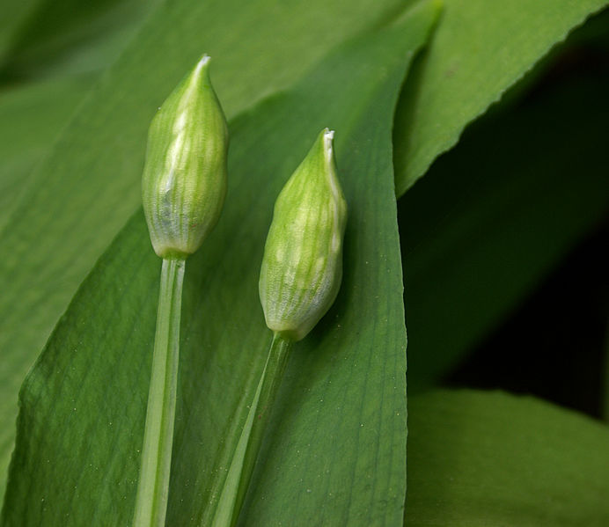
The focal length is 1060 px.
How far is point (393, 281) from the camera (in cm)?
12.8
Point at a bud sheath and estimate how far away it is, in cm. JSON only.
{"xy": [304, 245], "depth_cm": 12.3}
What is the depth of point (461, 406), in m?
0.149
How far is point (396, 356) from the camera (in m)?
0.123
